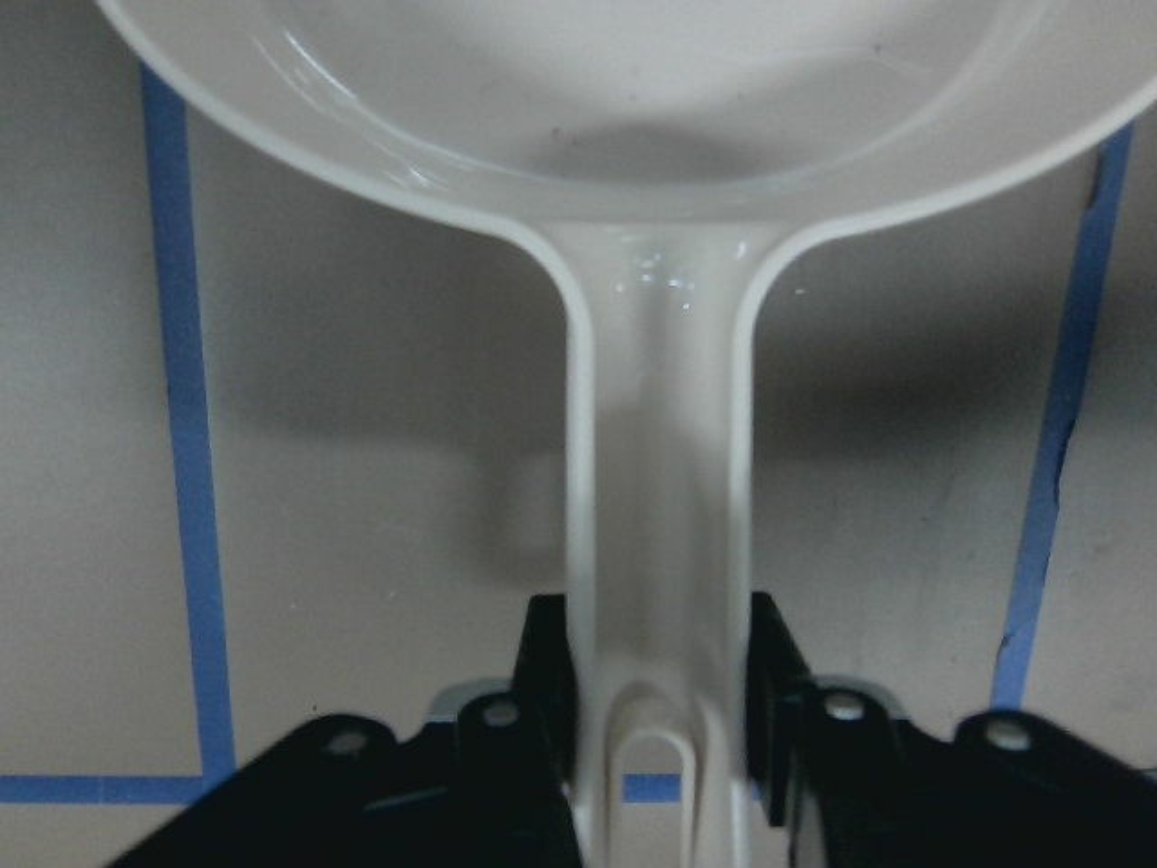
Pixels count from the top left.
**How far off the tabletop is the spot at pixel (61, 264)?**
~0.0 centimetres

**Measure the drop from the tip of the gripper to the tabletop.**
~7.8 centimetres

